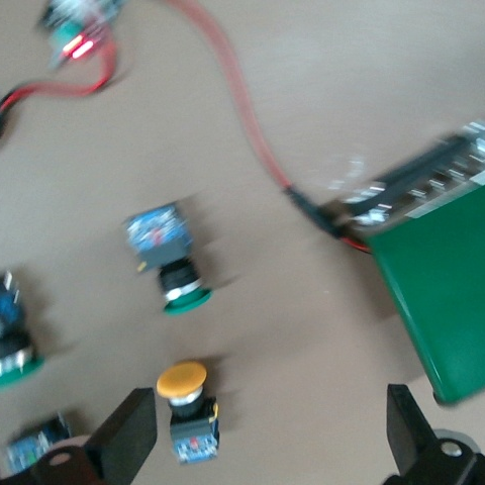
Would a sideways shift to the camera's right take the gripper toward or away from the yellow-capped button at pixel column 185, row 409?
Away from.
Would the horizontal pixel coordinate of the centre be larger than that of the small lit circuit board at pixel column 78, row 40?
Yes.
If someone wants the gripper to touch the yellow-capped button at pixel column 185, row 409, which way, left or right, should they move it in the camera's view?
Left.
